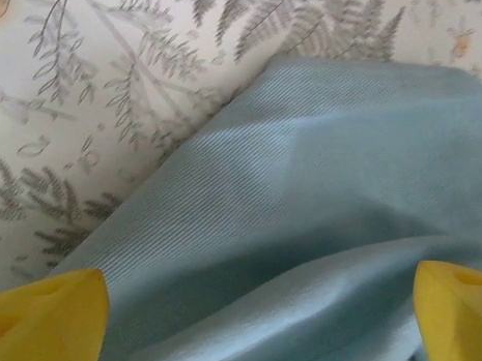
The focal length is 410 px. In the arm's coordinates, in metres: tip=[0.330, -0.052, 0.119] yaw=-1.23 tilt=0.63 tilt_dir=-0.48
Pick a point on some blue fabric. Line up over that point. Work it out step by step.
Blue fabric: at (259, 263)
Spot straight below the gripper: (168, 218)
Offset right in the image ≈ 0.037 m
Offset up in the image ≈ -0.023 m
Image right, in the arm's axes = (cos(yaw), sin(yaw)) = (cos(-1.23), sin(-1.23)) = (0.334, -0.942)
Image up, in the arm's axes = (-sin(yaw), cos(yaw)) = (0.942, 0.334)
Move = offset right × image right + offset up × image up = 0.037 × (0.334, -0.942) + (-0.023) × (0.942, 0.334) = (-0.009, -0.043) m
New position = tip + move = (0.330, -0.052) + (-0.009, -0.043) = (0.321, -0.095) m
Length of the move = √((-0.009)² + (-0.043)²) = 0.044 m
Lined up before the move (within 0.02 m)? 0.044 ≥ 0.02, so no
